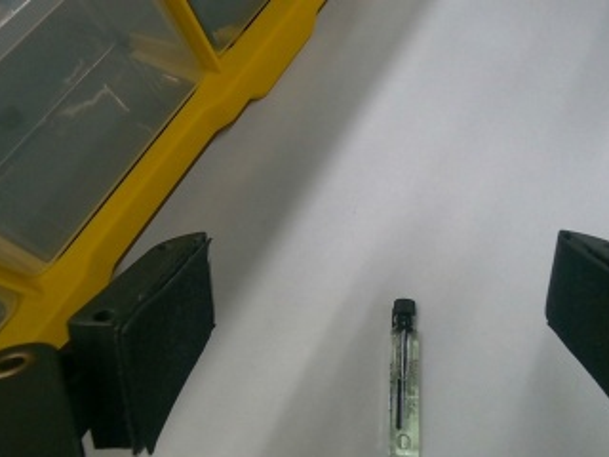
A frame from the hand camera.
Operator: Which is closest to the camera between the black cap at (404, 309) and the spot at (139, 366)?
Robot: The spot at (139, 366)
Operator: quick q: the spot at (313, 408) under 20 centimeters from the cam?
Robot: Yes
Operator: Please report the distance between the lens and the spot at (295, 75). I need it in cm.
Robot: 21.8 centimeters
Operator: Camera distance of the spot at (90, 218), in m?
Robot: 0.179 meters
